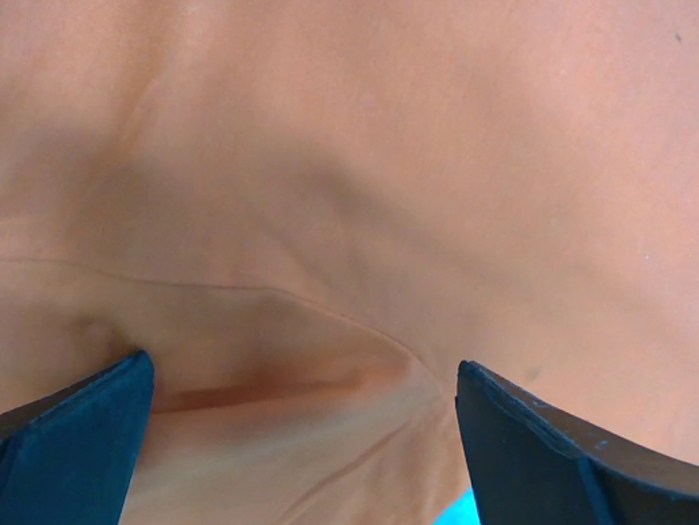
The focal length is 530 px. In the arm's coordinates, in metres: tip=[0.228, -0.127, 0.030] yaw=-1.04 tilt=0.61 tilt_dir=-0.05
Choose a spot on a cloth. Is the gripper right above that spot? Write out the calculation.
Cloth: pixel (314, 191)
Where the gripper would land: (280, 340)
Error right in the picture: about 0.011 m
Error up in the picture: about 0.046 m
Picture right, in the arm's axes = (cos(yaw), sin(yaw)) = (cos(-1.04), sin(-1.04)) = (0.506, -0.862)
Picture up, in the arm's axes = (-sin(yaw), cos(yaw)) = (0.862, 0.506)
Move = error right * picture right + error up * picture up = 0.011 * (0.506, -0.862) + 0.046 * (0.862, 0.506) = (0.045, 0.014) m
Goal = tip + move = (0.228, -0.127) + (0.045, 0.014) = (0.273, -0.113) m
Length of the move = sqrt(0.045^2 + 0.014^2) = 0.047 m
Lined up (within 0.02 m)? 0.047 >= 0.02, so no
